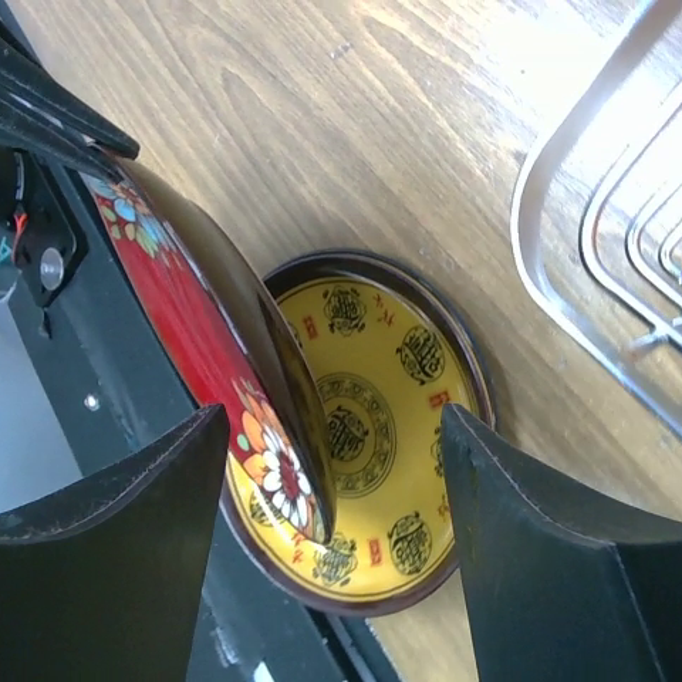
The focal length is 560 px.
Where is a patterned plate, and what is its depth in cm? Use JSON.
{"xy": [390, 355], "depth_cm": 23.4}
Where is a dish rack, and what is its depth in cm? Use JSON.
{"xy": [658, 205], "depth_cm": 18.4}
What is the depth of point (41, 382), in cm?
41.5
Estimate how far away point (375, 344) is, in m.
0.238
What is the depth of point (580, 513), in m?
0.076
